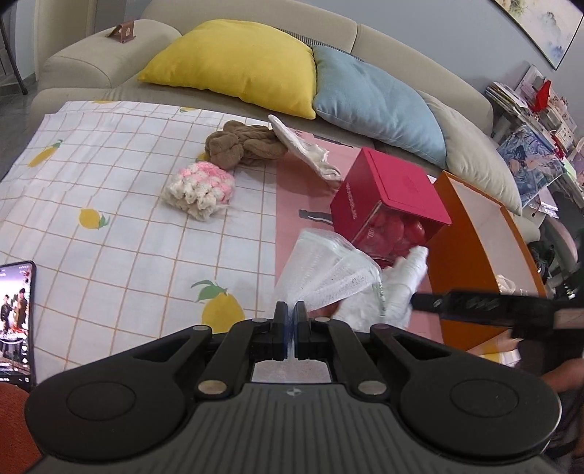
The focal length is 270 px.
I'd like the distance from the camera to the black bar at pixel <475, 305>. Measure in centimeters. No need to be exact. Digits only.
15
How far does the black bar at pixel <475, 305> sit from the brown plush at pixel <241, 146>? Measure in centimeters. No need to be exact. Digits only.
36
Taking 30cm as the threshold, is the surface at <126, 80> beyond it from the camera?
yep
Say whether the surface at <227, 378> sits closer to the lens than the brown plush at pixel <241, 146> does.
yep
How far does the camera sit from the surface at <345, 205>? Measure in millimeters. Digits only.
375
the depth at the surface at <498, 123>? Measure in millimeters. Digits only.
1231
